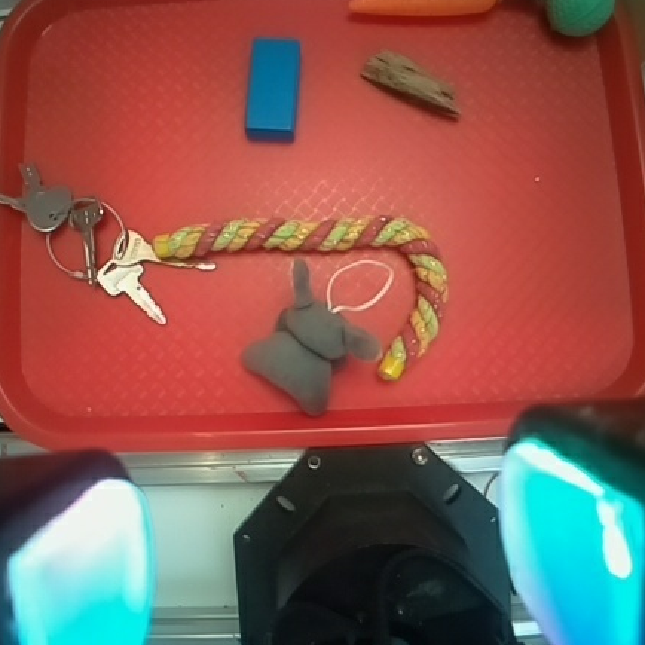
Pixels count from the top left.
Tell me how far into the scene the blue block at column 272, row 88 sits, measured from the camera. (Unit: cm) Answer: 28.9 centimeters
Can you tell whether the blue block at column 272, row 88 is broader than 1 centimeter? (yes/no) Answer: Yes
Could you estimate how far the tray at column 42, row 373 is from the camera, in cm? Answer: 28.2 centimeters
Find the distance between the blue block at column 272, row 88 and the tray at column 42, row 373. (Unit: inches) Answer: 8.5 inches
